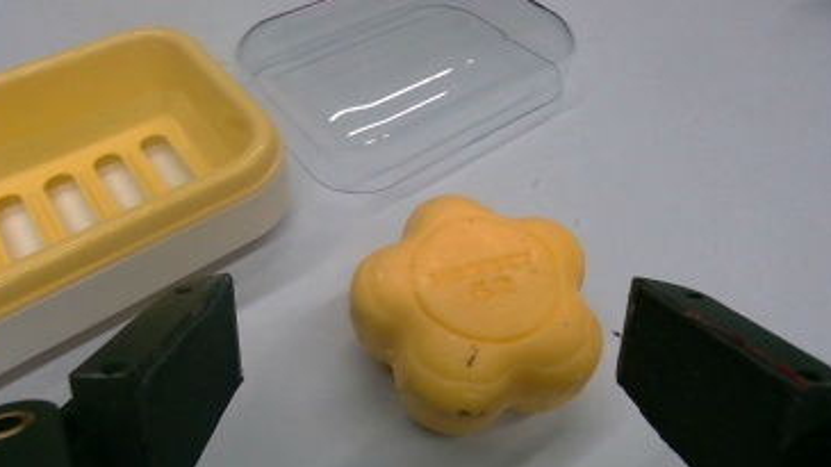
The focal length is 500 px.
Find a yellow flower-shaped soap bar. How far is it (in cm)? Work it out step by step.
Pixel: (472, 315)
Edges: (364, 343), (582, 276)
Size in the image = √((582 − 364)² + (343 − 276)²) = 228 px
True size ≈ 5.8 cm
Depth = focal length × true size ÷ size in the image = 500 × 5.8 ÷ 228 = 12.7 cm
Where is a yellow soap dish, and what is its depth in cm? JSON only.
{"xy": [89, 165], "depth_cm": 17.8}
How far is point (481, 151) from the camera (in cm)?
19.7
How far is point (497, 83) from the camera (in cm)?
22.3
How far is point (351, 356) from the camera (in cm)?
14.7
